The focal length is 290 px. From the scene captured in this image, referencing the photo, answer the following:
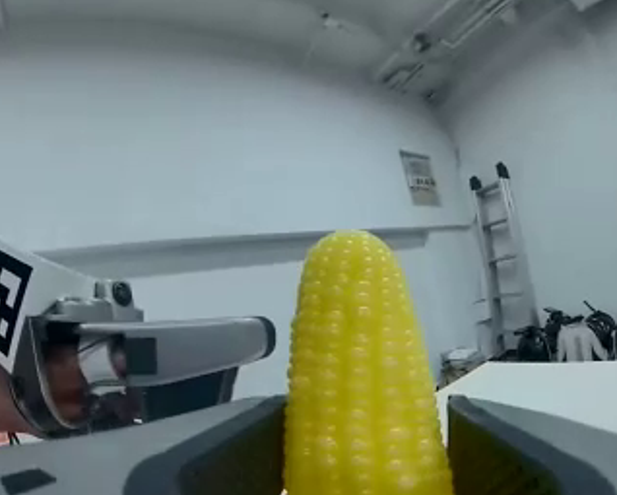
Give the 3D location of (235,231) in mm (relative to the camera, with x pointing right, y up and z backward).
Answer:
(-436, 92, -1770)

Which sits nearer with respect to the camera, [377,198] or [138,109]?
[138,109]

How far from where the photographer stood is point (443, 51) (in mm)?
2359

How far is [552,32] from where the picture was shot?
1770 millimetres

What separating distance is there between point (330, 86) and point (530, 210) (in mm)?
2173

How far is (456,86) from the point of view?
9.212 feet

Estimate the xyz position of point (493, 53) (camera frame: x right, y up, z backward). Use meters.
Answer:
(1.848, 2.085, -2.348)

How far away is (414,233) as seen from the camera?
96.66 inches

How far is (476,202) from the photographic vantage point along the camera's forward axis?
268.5cm

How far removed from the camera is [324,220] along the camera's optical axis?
6.709 ft

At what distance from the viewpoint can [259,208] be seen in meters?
1.867

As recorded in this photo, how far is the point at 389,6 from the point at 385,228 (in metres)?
1.967

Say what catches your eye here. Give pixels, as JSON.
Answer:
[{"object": "yellow corn cob", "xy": [363, 464]}]

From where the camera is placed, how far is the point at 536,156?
6.999 feet

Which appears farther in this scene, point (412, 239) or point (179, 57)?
point (412, 239)

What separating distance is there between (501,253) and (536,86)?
5.575 ft

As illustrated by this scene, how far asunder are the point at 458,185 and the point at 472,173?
0.646 ft
